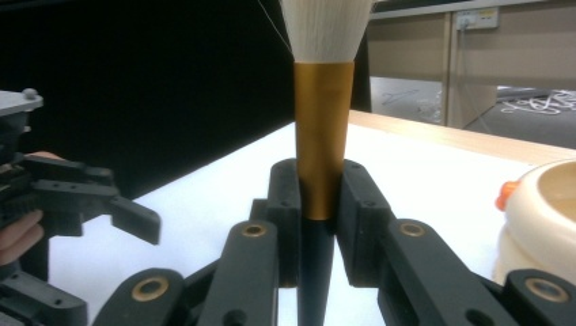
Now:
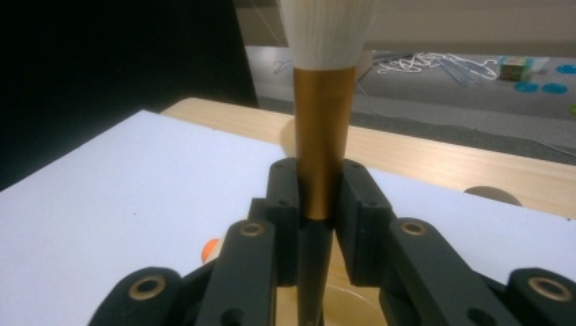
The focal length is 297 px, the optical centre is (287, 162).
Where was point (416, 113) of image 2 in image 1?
hidden
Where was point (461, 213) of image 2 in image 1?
out of view
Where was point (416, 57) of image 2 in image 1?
[553, 98]
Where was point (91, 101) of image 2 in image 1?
[244, 107]
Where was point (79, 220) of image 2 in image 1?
hidden
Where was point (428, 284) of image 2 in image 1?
on the gripper
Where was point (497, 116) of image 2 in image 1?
out of view
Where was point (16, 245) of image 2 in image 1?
[243, 195]
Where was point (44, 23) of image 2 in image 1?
[226, 44]
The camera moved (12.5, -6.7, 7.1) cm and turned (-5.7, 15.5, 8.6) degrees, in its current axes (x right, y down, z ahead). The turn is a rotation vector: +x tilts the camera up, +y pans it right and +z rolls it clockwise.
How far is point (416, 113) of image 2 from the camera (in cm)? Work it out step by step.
Match in image 1: hidden, so can't triangulate
Depth ≈ 159.2 cm
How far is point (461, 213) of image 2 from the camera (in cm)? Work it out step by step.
Match in image 1: out of view, so can't triangulate
Depth ≈ 24.9 cm
